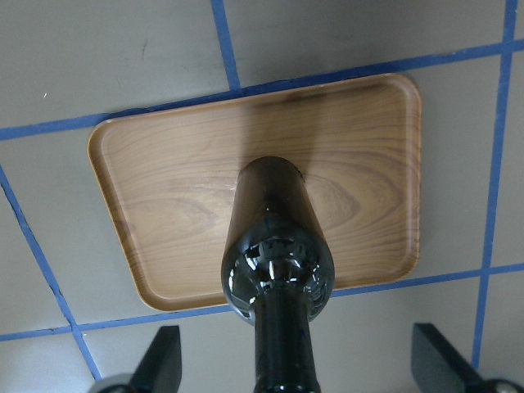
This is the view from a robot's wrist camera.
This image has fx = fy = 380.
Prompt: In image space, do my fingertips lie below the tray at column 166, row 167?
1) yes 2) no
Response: 1

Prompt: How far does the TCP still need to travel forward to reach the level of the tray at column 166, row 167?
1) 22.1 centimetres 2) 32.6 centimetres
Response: 1

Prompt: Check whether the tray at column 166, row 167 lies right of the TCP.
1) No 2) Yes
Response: 1

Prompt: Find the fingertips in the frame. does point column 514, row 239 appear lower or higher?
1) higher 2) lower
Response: 1

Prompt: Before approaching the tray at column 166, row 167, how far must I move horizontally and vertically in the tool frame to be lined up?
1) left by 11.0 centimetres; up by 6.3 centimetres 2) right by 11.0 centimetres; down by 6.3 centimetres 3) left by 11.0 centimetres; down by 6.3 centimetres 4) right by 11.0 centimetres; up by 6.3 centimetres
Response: 1

